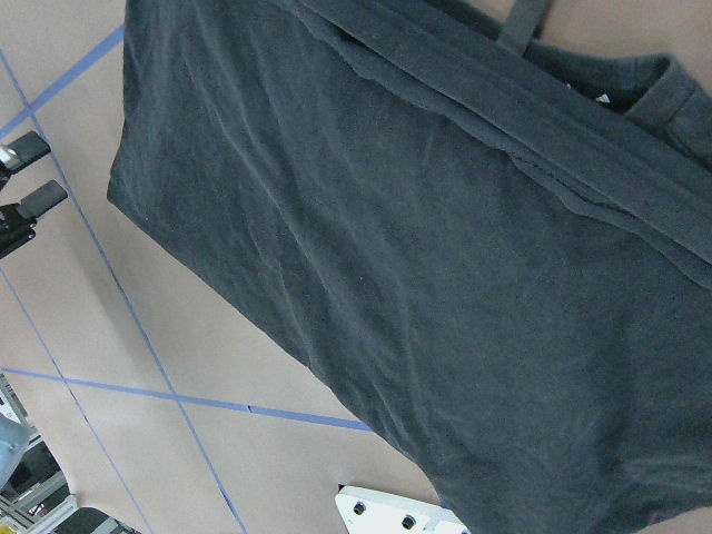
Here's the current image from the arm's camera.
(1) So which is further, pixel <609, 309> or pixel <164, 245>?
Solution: pixel <164, 245>
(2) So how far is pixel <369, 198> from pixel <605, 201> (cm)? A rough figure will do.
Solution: 15 cm
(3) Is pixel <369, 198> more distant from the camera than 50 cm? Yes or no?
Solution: no
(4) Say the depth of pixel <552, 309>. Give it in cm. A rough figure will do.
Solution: 31 cm
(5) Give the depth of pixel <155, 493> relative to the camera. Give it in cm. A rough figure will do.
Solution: 92 cm
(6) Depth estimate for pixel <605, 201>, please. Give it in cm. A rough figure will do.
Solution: 26 cm
